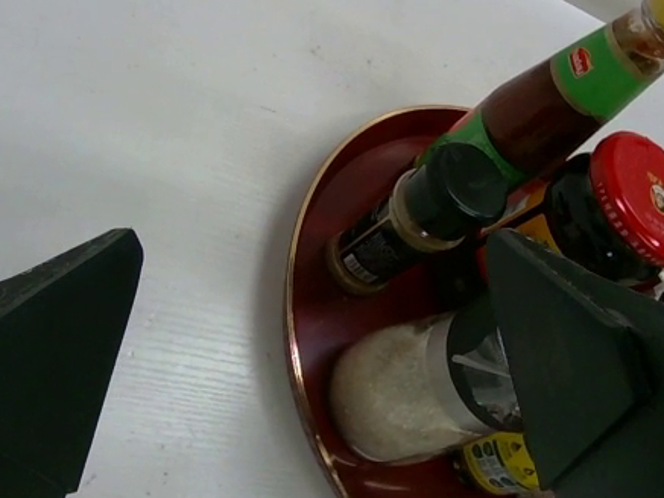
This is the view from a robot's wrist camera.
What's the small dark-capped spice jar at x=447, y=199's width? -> about 3.5 centimeters
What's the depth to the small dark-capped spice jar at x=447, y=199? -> about 24.5 centimeters
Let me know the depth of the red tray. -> about 29.2 centimeters
